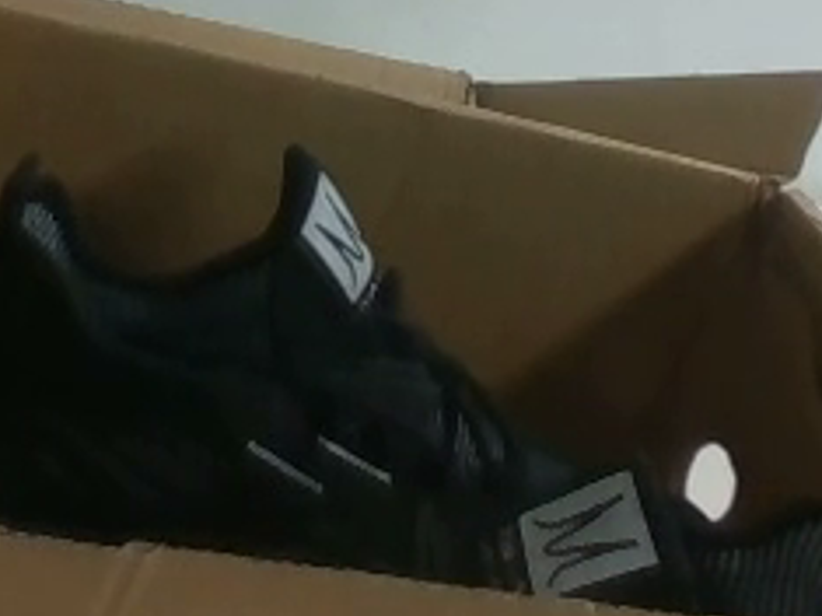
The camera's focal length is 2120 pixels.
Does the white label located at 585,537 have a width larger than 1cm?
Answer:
yes
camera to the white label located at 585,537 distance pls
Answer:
approx. 52.4cm
